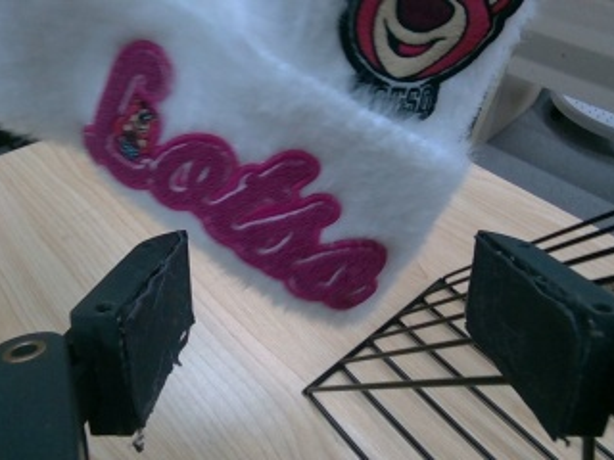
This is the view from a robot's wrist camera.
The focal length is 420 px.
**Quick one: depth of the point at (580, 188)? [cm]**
144.8

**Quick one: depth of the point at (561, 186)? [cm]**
144.7

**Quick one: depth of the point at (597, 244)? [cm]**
41.4

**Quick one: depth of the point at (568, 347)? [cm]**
6.9

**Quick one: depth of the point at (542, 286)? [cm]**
7.7

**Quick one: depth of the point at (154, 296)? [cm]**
7.6

